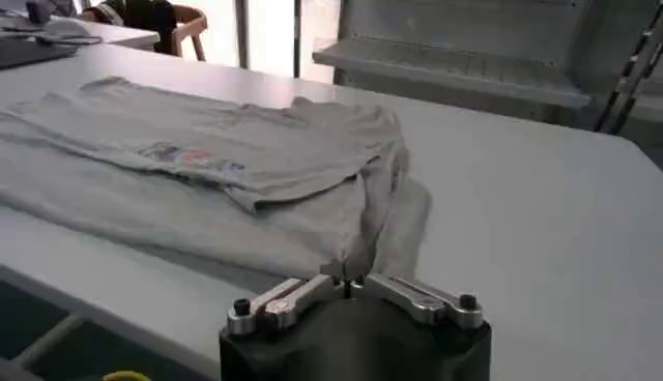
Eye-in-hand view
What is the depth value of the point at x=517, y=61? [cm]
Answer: 131.8 cm
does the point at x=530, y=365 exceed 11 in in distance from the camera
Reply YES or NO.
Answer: NO
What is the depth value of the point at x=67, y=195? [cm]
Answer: 33.1 cm
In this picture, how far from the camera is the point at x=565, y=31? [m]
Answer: 1.247 m
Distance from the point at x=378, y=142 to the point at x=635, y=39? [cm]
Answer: 97.7 cm
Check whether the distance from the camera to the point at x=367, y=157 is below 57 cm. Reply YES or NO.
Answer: YES
